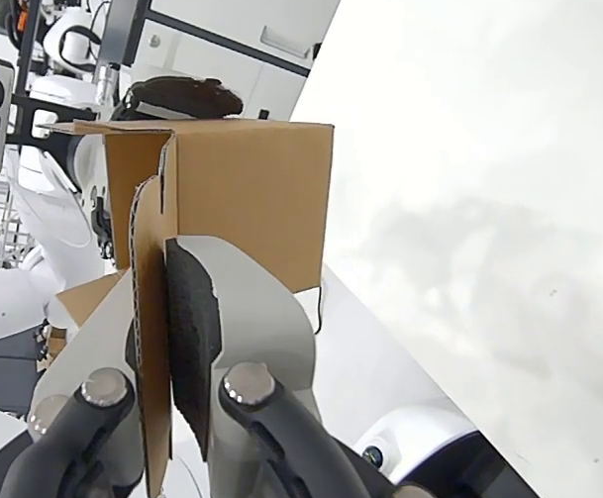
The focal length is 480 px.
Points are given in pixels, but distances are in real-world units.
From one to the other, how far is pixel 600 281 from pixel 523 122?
0.163 meters

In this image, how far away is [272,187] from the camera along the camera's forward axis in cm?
20.1

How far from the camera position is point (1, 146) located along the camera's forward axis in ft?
0.830

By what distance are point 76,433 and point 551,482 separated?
1.406 feet

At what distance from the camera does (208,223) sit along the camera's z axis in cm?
18.4

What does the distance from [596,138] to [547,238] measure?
0.088 meters

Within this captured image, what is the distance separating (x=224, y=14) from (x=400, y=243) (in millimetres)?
680

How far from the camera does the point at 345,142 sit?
68.7 cm

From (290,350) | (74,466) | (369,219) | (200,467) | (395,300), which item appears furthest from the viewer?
(369,219)

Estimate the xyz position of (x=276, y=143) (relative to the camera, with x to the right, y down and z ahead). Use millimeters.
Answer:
(-11, -42, 196)

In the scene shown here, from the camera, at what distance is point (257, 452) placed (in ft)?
0.263

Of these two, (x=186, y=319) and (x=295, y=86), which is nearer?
(x=186, y=319)

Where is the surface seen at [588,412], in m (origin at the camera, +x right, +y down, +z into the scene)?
(0.216, 0.125, 0.388)

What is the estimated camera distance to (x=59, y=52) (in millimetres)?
2068

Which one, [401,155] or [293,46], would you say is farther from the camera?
[293,46]

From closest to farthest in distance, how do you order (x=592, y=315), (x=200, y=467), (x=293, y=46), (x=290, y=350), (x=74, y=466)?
(x=74, y=466) < (x=290, y=350) < (x=592, y=315) < (x=200, y=467) < (x=293, y=46)

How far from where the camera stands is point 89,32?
2.095 metres

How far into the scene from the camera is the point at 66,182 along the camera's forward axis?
33.8 cm

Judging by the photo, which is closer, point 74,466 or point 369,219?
point 74,466

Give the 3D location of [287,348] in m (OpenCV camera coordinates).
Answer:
(-0.003, 0.021, 0.098)

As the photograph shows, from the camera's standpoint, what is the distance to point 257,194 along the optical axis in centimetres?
19.7

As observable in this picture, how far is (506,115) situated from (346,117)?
9.78 inches

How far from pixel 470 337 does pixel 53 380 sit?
0.447 m
